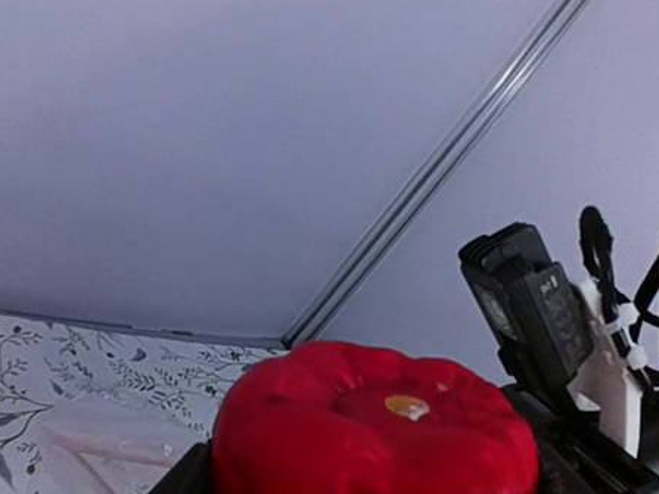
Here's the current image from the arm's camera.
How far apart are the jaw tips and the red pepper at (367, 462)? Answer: 23 millimeters
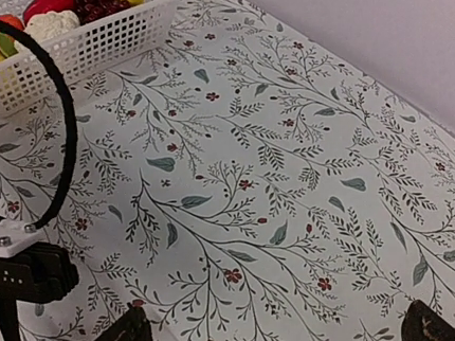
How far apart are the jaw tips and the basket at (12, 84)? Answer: 417 millimeters
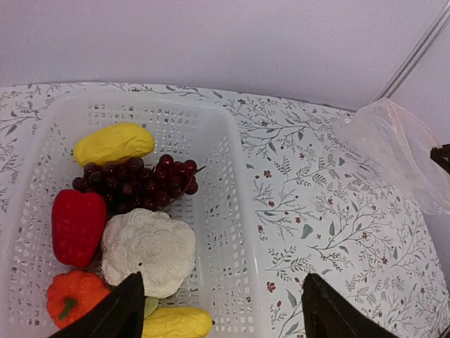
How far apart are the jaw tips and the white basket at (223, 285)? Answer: 185 millimeters
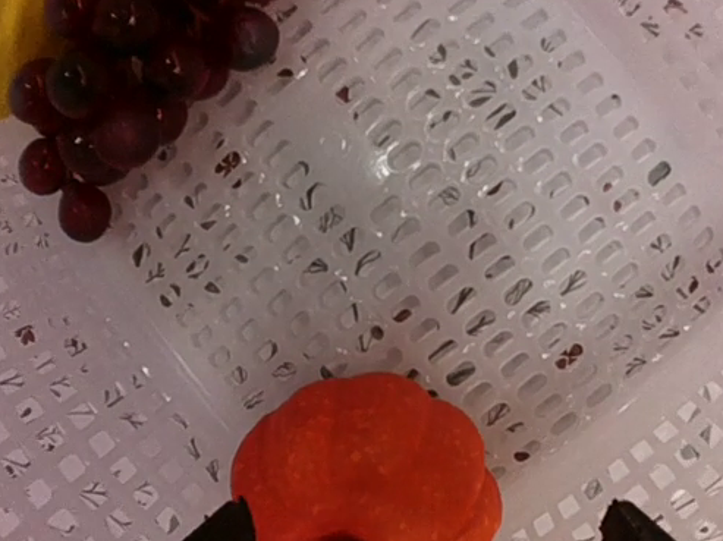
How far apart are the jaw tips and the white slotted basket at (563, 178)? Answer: 117 millimeters
